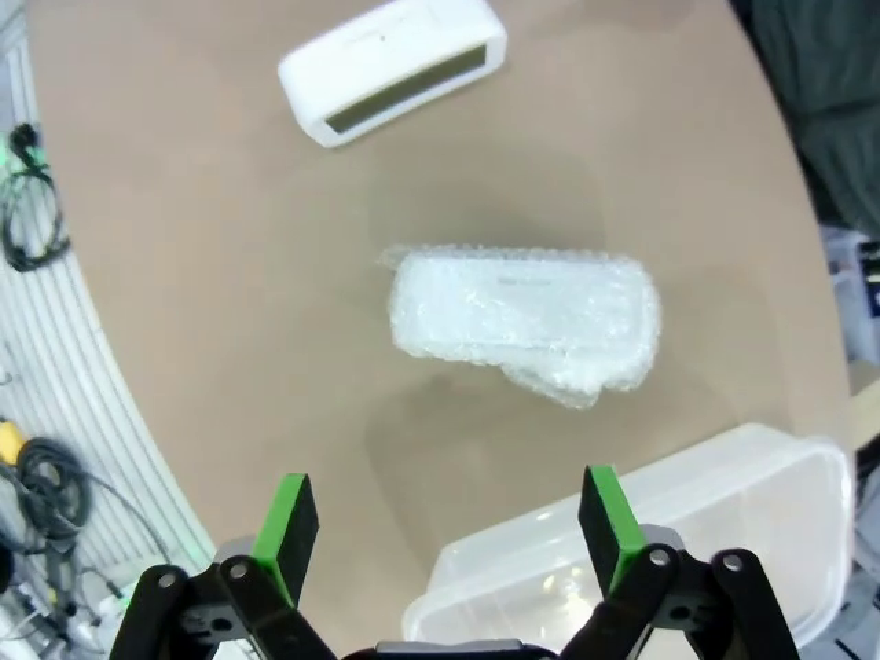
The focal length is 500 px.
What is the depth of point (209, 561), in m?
0.56
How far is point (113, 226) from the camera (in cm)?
35.3
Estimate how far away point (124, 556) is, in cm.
57.3
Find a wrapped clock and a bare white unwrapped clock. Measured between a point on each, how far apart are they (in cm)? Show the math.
Wrapped clock: at (524, 323), depth ≈ 26.8 cm
Bare white unwrapped clock: at (393, 68), depth ≈ 25.6 cm
Difference across the image ≈ 16.2 cm
Depth difference = 26.8 - 25.6 = 1.2 cm
Distance = sqrt(difference across the image^2 + depth difference^2) = sqrt(16.2^2 + 1.2^2) = 16.2 cm
